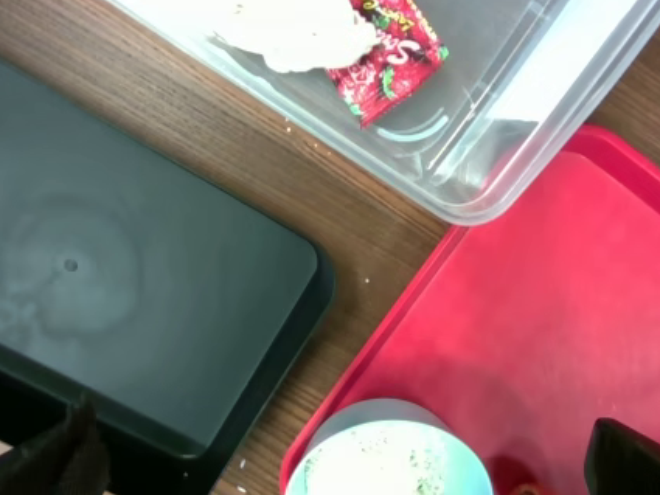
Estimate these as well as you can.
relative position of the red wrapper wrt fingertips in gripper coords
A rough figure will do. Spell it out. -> Eighteen millimetres to the right, forty-five millimetres up and two hundred millimetres forward
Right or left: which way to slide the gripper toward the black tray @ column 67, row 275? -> Left
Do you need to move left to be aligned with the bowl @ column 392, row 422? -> No
